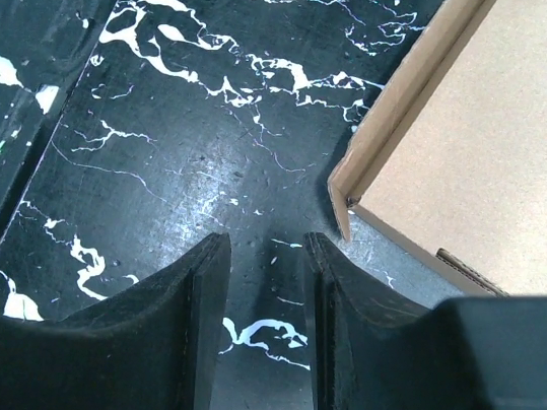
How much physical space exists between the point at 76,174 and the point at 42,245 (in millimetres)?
41

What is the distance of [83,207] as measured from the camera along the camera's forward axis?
211mm

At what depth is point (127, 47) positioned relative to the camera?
21.3 cm

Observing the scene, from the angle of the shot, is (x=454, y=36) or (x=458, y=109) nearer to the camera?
(x=458, y=109)

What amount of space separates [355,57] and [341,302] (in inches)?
6.32

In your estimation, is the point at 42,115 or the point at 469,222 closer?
the point at 469,222

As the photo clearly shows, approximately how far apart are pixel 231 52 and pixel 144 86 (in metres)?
0.050

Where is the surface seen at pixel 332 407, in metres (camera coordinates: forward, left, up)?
(0.101, -0.015, -0.051)

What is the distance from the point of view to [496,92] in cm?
17.1

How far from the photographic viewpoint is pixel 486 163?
170 millimetres

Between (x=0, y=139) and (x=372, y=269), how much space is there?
210 mm

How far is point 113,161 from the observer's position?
21.1 centimetres

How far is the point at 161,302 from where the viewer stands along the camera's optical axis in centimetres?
8.4

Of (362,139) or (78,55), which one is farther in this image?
(78,55)

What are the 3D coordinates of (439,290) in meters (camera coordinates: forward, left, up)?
(0.201, -0.085, -0.044)

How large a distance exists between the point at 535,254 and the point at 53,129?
24.4 centimetres

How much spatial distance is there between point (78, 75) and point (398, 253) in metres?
0.194

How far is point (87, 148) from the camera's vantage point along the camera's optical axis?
0.212 m

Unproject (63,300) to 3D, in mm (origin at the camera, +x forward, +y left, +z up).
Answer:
(209, 109, -50)

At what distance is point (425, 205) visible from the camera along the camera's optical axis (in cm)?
17.1

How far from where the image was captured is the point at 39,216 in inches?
8.33
